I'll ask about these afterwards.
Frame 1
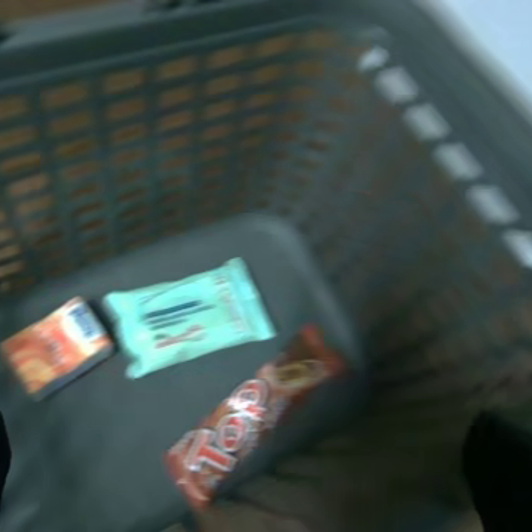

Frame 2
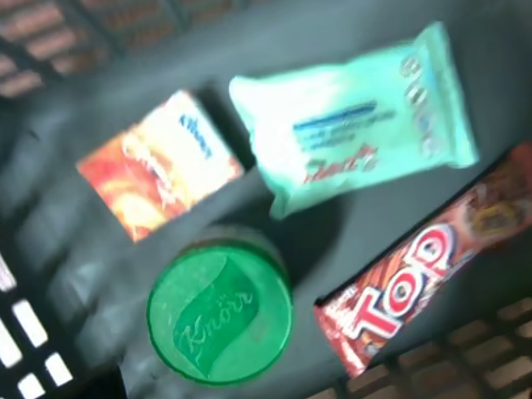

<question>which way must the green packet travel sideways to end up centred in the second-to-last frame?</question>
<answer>right</answer>
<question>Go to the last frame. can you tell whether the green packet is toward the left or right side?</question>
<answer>right</answer>
